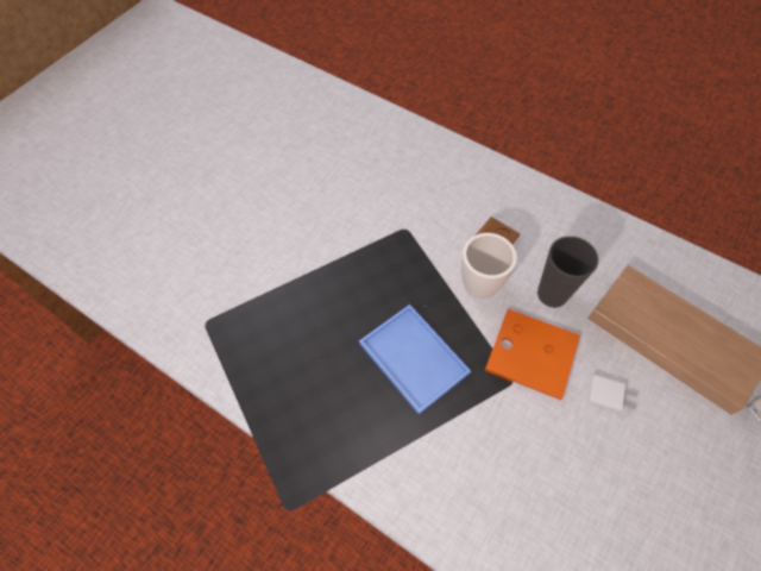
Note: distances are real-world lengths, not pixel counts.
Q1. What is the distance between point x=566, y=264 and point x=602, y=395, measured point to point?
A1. Roughly 8 inches

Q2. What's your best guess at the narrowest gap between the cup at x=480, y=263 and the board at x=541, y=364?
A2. Roughly 1 inch

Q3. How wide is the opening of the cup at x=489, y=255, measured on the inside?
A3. Roughly 3 inches

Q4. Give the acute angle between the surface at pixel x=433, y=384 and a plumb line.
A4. Roughly 89 degrees

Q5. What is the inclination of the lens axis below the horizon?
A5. Roughly 61 degrees

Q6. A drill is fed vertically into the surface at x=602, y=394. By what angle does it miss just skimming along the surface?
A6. Roughly 89 degrees

